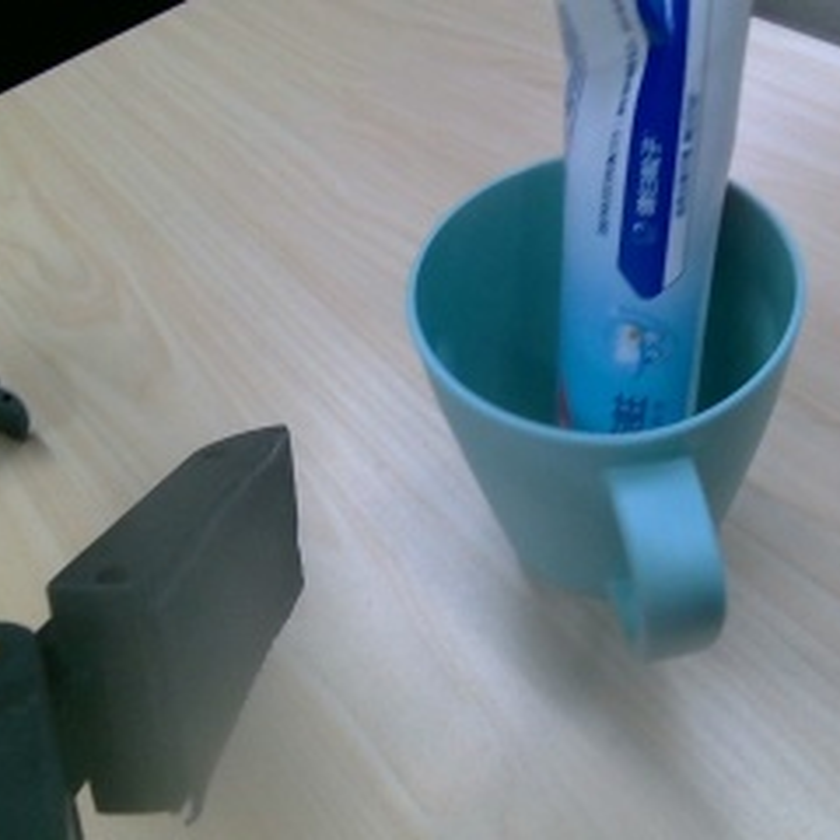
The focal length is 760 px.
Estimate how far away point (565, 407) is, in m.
0.19
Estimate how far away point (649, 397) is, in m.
0.17
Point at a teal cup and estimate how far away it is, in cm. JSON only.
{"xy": [596, 519], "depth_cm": 17.3}
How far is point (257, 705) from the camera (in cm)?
22.2
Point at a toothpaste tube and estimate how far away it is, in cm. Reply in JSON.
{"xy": [656, 50], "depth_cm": 14.2}
